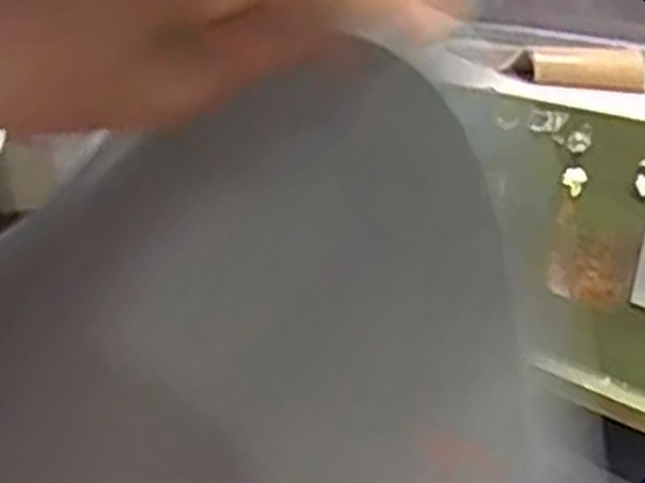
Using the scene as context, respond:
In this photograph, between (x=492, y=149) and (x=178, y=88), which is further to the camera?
(x=492, y=149)

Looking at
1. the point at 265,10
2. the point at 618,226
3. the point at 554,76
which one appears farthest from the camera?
the point at 554,76

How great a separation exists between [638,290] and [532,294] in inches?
4.57

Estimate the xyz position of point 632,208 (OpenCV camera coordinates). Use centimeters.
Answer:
(29.6, -3.1, 88.5)

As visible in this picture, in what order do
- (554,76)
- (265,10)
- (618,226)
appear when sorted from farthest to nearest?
1. (554,76)
2. (618,226)
3. (265,10)

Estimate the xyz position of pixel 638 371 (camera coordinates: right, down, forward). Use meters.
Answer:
(0.311, 0.128, 0.913)

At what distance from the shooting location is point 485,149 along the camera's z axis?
0.98 m

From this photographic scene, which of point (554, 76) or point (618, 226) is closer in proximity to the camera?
point (618, 226)

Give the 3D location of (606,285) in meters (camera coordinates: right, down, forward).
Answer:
(0.282, 0.044, 0.919)

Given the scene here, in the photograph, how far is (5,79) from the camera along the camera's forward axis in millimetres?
208

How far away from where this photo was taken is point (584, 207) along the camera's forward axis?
3.008ft

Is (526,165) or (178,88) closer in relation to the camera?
(178,88)

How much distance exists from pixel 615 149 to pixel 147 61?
2.488 feet

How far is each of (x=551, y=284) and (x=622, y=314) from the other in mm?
79

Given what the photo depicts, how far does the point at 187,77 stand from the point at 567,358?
0.83 meters

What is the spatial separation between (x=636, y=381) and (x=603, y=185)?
0.20 meters

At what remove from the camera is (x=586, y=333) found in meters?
0.94

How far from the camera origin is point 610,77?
106.5cm

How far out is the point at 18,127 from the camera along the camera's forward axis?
0.725ft

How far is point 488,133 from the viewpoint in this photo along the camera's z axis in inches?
38.26

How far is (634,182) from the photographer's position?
0.88m

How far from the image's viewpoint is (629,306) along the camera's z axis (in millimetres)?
907

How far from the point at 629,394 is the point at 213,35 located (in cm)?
81.1
